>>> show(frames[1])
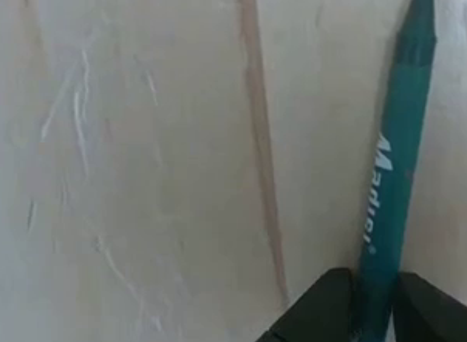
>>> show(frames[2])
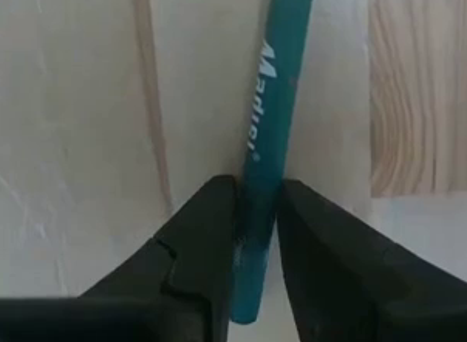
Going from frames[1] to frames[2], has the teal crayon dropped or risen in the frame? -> risen
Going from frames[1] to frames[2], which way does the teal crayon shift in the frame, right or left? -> left
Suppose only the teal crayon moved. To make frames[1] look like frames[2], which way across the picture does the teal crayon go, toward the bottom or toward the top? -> toward the top
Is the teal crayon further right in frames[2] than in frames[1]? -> no
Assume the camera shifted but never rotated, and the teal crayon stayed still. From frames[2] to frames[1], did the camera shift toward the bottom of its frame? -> no
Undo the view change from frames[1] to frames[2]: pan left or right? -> left
